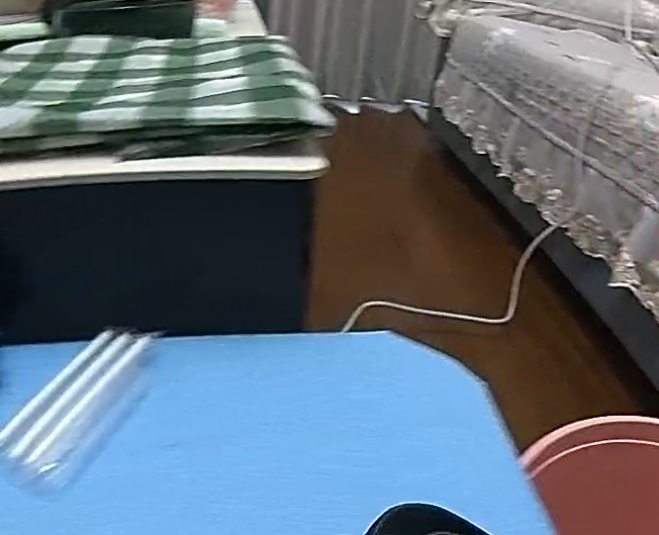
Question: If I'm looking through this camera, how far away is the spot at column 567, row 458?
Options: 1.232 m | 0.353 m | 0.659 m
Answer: 0.353 m

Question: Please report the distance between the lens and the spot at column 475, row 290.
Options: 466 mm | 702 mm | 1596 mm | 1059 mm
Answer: 1059 mm

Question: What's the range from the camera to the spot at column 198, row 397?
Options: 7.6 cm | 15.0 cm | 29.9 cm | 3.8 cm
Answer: 29.9 cm

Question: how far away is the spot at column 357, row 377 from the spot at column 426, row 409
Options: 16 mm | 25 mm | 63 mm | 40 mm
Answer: 40 mm

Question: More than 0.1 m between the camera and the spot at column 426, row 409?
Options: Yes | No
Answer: Yes

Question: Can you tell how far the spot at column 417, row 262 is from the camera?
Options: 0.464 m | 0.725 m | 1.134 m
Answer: 1.134 m

